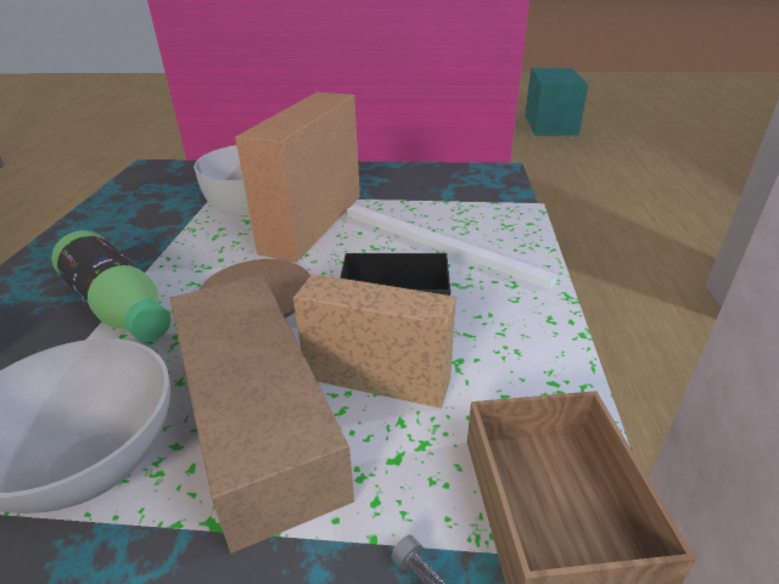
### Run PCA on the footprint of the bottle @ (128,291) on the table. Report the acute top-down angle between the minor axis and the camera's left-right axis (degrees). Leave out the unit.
44

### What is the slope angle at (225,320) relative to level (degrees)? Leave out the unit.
0

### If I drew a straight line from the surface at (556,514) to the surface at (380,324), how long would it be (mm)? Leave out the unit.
147

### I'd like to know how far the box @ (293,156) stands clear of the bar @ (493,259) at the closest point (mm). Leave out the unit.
6

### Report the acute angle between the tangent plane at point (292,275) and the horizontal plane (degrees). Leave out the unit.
0

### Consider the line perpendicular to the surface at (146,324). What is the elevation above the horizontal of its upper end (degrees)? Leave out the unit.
0

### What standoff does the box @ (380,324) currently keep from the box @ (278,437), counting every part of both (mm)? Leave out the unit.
5

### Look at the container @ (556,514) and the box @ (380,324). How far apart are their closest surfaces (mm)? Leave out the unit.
31

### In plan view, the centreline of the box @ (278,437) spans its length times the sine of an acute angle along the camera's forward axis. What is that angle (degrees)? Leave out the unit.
65

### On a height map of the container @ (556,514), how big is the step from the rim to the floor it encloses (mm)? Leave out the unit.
34

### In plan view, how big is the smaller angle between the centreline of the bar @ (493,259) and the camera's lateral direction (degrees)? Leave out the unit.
39

